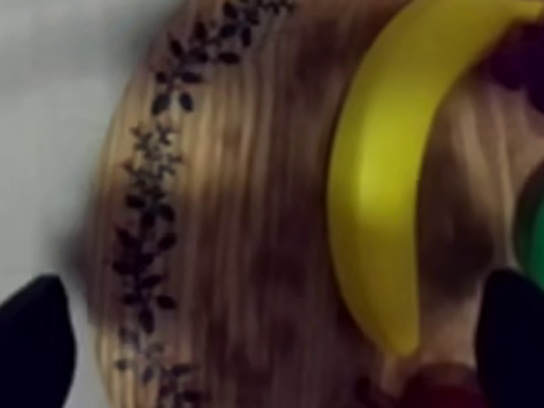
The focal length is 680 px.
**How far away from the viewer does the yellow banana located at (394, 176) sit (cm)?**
About 21.8 cm.

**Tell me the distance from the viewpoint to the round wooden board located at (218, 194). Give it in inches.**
About 9.6 in.

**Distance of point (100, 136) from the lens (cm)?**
About 24.9 cm.

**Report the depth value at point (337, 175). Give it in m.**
About 0.225 m.

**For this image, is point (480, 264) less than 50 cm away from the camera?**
Yes.

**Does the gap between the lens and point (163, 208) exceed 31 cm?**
No.

